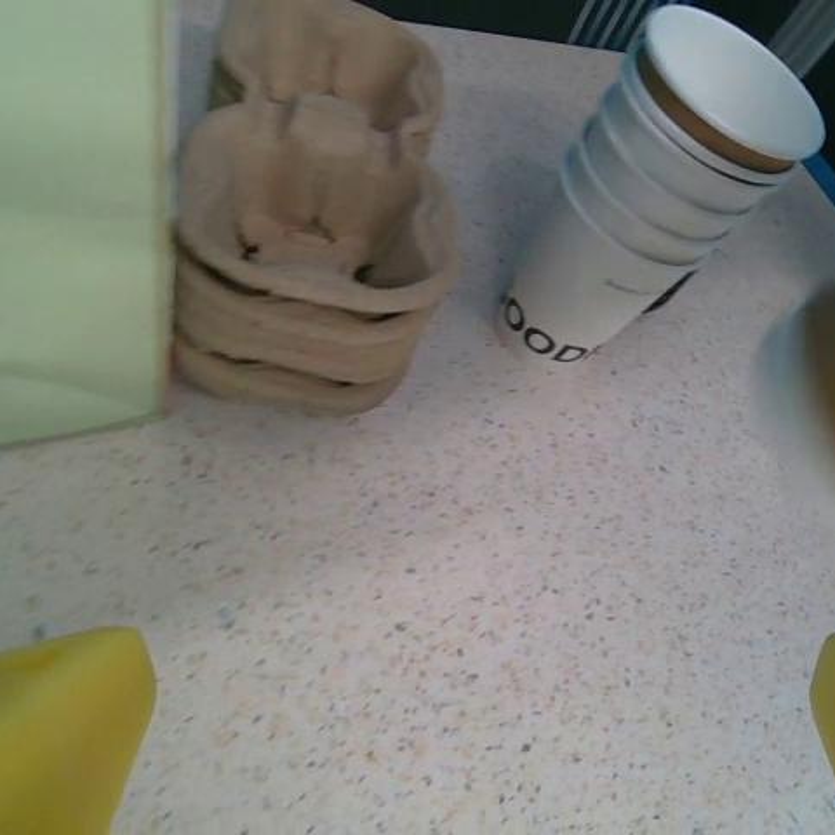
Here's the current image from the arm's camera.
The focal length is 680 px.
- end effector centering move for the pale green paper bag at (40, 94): left 10 centimeters and up 7 centimeters
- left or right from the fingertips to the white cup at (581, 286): right
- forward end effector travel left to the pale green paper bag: 11 centimeters
